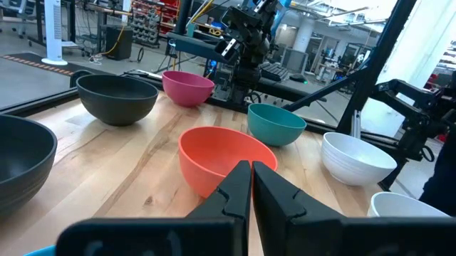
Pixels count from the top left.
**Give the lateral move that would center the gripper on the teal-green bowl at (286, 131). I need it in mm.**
Probably 110 millimetres to the right.

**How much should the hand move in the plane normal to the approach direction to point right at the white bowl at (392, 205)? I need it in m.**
Go 0.231 metres to the right and 0.166 metres down.

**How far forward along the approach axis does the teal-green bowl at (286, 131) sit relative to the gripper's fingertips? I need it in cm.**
About 37.4 centimetres along the axis.

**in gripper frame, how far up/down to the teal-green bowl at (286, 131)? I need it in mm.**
It's 118 millimetres down in the gripper's frame.

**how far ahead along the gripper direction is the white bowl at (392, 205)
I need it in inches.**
Approximately 7.3 inches.

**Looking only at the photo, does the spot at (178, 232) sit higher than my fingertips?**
No.

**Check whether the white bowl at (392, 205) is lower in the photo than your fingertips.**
Yes.

